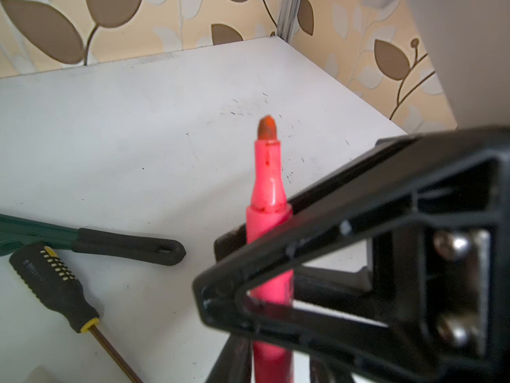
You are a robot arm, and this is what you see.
Question: How far away from the fingertips is the black-handled screwdriver?
Answer: Right now, the black-handled screwdriver is 9.2 inches from the gripper tips.

Question: With depth held fixed, what translation aligns the gripper with the pink pen?
Answer: Centering the claw on the pink pen means moving it 0.1 inches to the left and 2.2 inches up.

